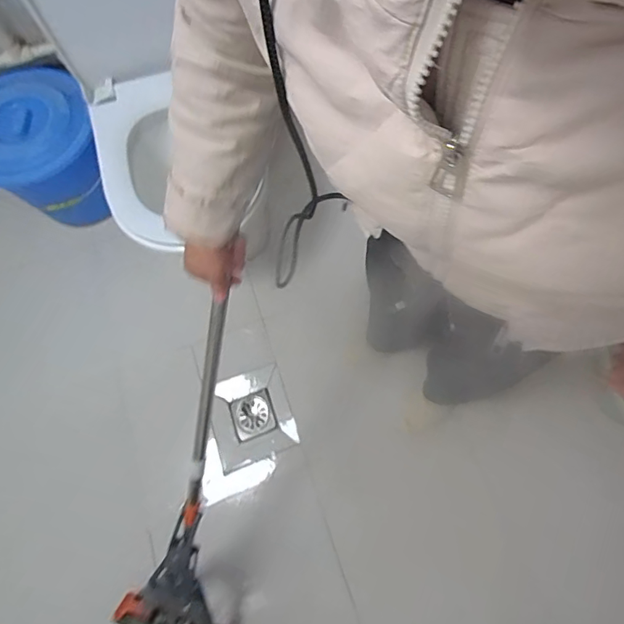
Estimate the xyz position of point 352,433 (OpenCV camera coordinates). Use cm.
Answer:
(10.8, 29.0, 125.1)

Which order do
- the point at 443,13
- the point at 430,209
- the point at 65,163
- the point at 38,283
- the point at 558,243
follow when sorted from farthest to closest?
the point at 38,283, the point at 65,163, the point at 430,209, the point at 558,243, the point at 443,13

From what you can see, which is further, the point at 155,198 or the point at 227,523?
the point at 227,523

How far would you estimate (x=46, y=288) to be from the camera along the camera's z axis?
1848 mm

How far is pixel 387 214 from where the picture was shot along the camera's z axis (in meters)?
0.267

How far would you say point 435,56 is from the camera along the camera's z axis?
0.154 meters

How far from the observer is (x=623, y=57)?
5.22 inches

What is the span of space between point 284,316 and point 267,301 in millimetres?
61

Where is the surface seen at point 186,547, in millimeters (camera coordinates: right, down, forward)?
(-209, 396, 930)

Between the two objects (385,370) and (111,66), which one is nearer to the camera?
(111,66)

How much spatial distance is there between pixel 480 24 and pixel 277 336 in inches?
46.51

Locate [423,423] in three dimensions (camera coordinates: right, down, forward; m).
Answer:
(0.284, 0.265, 1.226)

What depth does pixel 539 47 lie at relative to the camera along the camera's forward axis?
144 mm

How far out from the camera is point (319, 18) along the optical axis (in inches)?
8.25

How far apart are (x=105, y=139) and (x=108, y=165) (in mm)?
62

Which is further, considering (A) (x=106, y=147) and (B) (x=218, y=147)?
(A) (x=106, y=147)

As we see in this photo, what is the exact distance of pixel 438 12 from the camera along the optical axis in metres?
0.144

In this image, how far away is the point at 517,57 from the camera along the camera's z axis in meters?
0.150

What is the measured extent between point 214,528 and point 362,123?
1167mm

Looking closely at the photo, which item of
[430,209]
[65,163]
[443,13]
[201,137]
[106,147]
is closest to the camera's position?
[443,13]

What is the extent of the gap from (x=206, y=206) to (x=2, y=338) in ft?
5.070

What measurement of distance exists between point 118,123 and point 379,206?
3.195 ft

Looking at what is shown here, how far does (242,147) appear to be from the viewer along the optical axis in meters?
0.477
